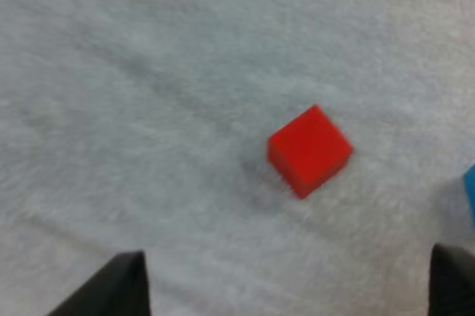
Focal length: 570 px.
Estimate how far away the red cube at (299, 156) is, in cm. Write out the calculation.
Actual size ≈ 4.8 cm
Edge pixels: (279, 173), (337, 128)
Size in the image = √((337 - 279)² + (173 - 128)²) = 73 px
Depth = focal length · actual size / size in the image = 570 · 4.8 / 73 = 37.5 cm
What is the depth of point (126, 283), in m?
0.101
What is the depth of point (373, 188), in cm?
38.3
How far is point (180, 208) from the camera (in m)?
0.380
